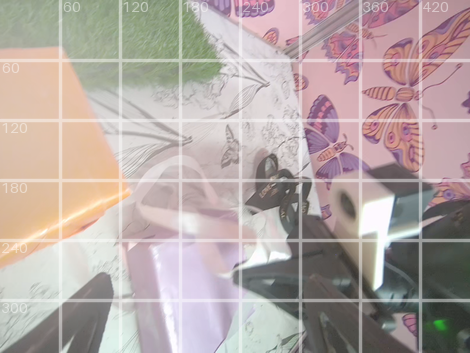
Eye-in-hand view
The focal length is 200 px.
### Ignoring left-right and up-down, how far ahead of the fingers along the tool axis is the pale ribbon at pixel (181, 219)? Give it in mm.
101 mm

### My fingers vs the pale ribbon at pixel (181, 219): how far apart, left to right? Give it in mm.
30 mm left

